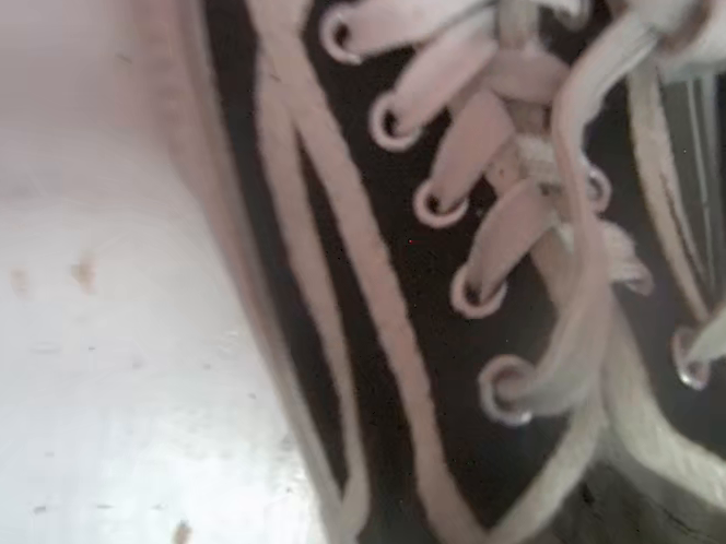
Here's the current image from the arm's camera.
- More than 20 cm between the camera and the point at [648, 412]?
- No
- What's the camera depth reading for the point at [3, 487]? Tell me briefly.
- Approximately 15.9 cm.
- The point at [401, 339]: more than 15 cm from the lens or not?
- No
